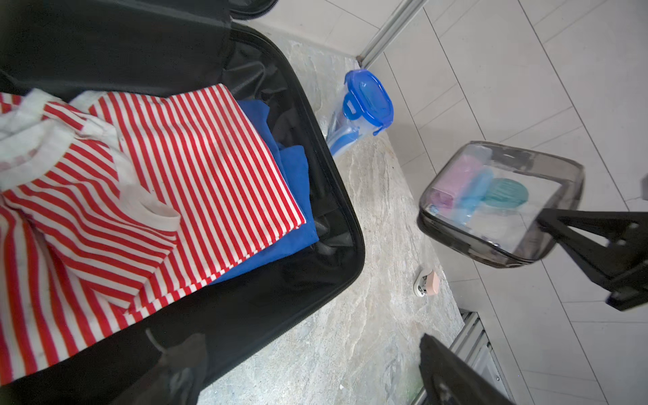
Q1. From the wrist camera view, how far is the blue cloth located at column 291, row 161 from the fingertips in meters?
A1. Approximately 0.220 m

